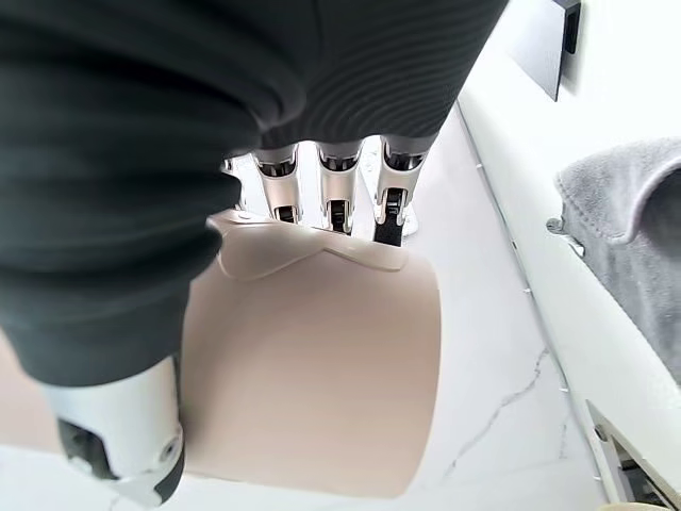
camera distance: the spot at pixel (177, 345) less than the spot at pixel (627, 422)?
Yes.
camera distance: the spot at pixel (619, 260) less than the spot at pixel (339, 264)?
No.
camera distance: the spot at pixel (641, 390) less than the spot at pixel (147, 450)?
No.
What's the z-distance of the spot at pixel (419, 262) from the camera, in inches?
5.4
